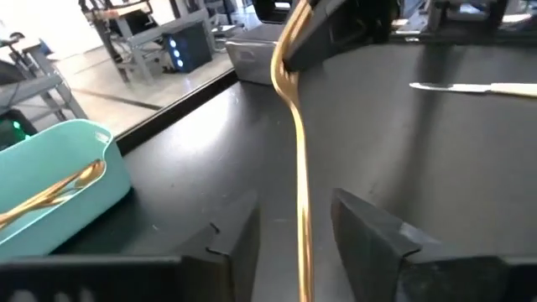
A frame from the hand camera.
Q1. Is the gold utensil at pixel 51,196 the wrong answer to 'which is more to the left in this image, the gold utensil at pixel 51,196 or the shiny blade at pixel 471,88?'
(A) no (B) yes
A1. (A)

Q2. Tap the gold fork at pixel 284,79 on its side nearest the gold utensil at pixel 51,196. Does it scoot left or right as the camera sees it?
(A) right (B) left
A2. (A)

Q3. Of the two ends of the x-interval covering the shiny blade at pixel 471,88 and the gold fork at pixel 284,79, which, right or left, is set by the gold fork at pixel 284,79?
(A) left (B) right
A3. (A)

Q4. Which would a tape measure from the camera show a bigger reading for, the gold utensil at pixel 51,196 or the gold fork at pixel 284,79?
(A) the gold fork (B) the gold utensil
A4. (B)

